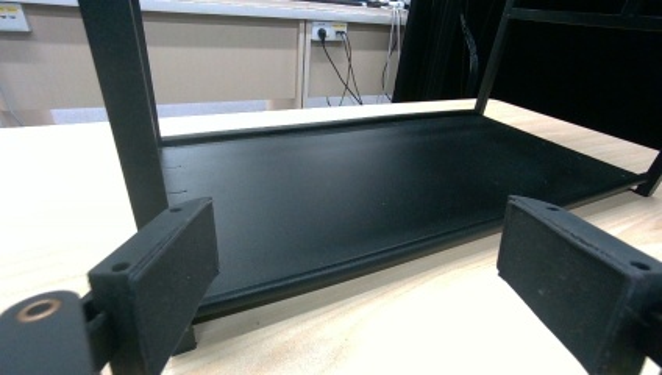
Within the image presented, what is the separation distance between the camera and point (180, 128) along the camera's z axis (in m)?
0.332

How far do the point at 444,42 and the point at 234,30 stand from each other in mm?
817

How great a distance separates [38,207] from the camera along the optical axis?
8.12 inches

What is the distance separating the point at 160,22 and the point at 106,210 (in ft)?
4.025

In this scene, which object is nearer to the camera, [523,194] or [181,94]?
[523,194]

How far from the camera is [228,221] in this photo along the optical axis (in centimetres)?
19.3

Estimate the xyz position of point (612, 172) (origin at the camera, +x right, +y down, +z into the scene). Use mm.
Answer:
(245, -13, 289)

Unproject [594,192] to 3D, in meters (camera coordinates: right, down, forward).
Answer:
(0.197, 0.004, 0.249)

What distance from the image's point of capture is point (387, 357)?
13.4 cm

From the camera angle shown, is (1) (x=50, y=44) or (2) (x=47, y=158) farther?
(1) (x=50, y=44)

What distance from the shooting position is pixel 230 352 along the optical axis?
0.128 m

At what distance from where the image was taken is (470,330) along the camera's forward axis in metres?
0.148

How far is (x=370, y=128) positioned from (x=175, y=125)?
19.5 centimetres

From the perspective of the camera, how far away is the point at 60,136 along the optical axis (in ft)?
0.978

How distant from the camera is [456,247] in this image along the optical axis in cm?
20.3

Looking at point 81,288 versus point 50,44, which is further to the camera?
point 50,44

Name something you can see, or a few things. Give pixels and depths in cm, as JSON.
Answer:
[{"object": "rack post", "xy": [125, 110], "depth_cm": 10.2}]

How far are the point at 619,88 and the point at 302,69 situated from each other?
1108 millimetres
